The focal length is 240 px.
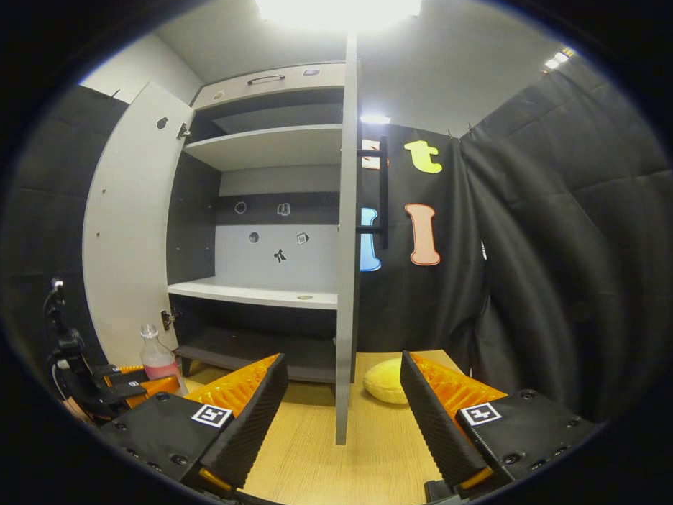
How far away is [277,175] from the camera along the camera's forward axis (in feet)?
2.47

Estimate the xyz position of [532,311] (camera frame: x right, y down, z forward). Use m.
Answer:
(0.770, 0.253, 0.636)

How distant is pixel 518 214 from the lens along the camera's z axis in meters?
0.74

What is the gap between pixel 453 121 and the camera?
3.832ft

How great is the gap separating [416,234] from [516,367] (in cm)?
82.8

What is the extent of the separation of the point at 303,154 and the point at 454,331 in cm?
109.2

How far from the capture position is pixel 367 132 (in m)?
1.09

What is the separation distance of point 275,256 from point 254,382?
0.68 metres

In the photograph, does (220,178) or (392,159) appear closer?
(220,178)

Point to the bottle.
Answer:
[158,359]

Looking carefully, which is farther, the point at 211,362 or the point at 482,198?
the point at 482,198

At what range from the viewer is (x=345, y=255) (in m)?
0.22

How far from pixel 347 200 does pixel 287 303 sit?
37.0 cm

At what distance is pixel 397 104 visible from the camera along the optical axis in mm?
1175

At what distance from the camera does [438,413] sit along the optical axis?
2.65 inches

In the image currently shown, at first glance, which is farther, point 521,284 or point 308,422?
point 521,284

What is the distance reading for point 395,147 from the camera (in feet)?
3.50

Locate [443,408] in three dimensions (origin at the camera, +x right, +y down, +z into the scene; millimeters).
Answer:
(46, 75, 69)
